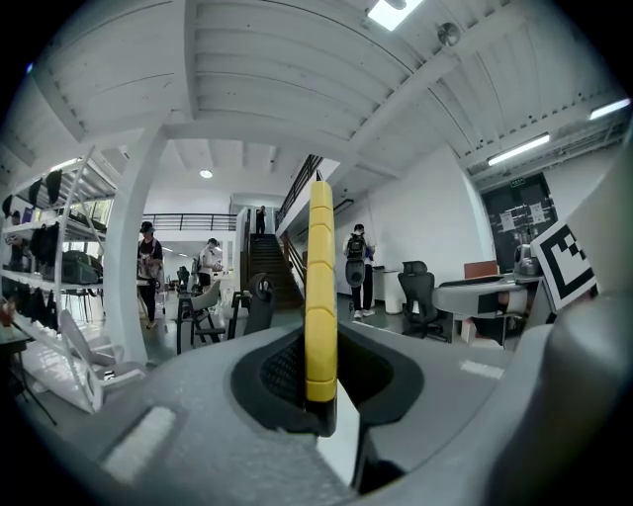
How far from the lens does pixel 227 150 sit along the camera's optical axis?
15.273ft

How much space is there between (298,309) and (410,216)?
9.492 feet

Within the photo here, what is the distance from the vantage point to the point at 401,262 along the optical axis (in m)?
2.548

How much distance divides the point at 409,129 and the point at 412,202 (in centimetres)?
117.8

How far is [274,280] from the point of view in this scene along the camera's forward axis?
3964 mm

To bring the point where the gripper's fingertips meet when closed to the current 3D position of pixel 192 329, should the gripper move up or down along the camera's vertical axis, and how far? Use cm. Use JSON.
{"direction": "down", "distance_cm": 89.8}

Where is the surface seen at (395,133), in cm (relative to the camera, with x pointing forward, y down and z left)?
(161.5, -157.4, -104.4)

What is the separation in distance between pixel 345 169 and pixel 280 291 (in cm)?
309.3

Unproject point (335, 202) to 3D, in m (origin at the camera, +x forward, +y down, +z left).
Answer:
(3.753, -1.200, -0.434)

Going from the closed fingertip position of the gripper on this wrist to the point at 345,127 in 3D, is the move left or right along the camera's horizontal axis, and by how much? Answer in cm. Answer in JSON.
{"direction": "right", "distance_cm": 33.1}

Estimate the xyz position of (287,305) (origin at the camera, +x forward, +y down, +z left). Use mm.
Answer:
(3202, 1309, 717)

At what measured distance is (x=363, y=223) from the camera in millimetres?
3399

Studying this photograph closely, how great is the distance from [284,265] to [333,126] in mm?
3953

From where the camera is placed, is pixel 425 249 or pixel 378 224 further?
pixel 378 224

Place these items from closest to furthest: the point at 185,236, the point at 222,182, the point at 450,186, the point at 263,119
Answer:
the point at 263,119 → the point at 450,186 → the point at 185,236 → the point at 222,182

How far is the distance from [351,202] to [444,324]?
275.9 cm

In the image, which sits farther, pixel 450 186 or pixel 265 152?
pixel 265 152

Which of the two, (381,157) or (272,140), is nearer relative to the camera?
(272,140)

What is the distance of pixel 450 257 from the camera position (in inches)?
68.97

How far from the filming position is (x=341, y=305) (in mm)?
3206

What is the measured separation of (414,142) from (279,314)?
12.552 ft

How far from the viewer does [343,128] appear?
1.599 m

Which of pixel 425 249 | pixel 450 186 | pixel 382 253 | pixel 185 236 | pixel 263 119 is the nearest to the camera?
pixel 263 119

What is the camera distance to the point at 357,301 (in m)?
2.486

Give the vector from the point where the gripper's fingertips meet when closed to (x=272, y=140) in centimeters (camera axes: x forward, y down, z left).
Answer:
(135.0, -129.6, 54.5)

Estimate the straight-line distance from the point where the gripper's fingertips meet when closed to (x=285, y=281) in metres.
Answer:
4.091

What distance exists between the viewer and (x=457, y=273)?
1652mm
